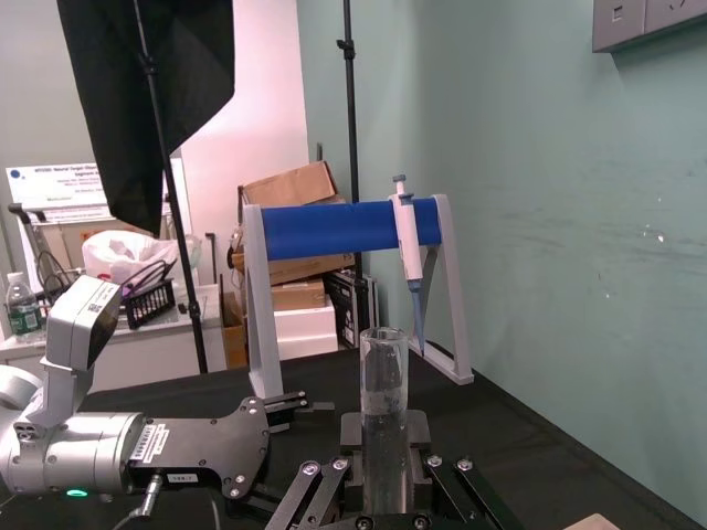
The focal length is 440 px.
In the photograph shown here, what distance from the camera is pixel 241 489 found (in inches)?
11.64

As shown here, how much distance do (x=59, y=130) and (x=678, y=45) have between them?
2.739 meters

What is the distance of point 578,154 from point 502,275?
0.340 meters

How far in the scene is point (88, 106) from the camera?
3.093 feet

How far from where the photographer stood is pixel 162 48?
3.543 ft

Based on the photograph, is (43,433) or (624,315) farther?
(624,315)

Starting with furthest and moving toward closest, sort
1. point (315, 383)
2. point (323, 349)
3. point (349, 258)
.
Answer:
point (349, 258), point (323, 349), point (315, 383)

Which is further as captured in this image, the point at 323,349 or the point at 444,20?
the point at 323,349

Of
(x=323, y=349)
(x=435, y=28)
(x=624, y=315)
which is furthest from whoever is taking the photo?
(x=323, y=349)

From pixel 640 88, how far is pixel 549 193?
9.53 inches

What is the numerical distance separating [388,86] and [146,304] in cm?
104.5

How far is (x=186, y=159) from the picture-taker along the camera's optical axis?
2.477 meters

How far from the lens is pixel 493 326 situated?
109.6cm

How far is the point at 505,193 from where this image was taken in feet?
3.245

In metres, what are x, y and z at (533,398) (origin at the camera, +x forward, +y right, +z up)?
(0.994, 0.402, -0.290)

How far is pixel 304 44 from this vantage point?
8.096 ft

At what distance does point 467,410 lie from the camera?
575 millimetres

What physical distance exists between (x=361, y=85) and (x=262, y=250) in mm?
1373

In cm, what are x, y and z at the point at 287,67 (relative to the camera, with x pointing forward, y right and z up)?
(257.5, -41.7, 121.6)

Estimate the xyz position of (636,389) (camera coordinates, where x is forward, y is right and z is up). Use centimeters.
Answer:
(73.3, 47.5, -20.0)

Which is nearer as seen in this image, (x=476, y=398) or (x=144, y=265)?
(x=476, y=398)

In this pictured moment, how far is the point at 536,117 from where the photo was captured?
2.851 feet

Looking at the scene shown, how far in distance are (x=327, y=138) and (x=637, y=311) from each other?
1851 millimetres
